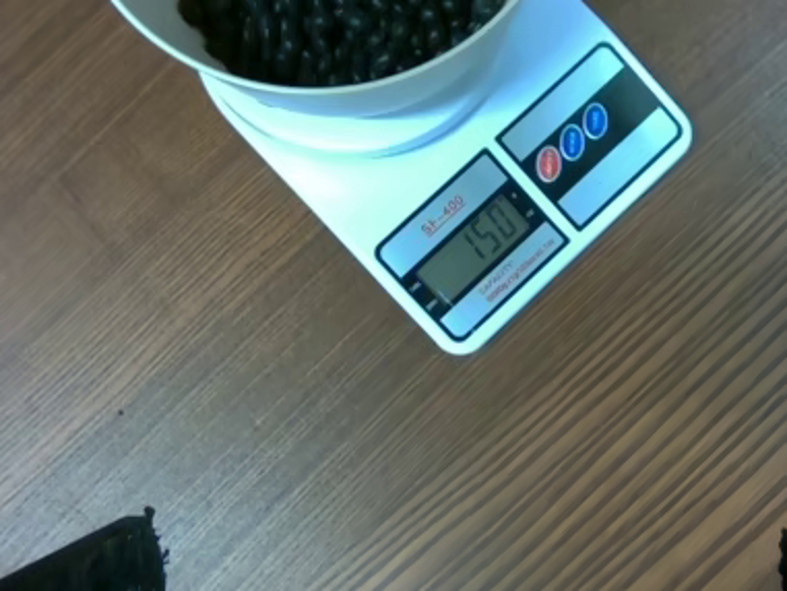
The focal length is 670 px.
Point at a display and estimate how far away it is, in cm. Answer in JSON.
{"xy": [494, 228], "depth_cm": 29.4}
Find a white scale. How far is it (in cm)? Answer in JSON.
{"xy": [513, 166], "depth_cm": 29.5}
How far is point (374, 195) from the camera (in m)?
0.289
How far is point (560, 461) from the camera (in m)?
0.307
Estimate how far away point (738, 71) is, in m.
0.322
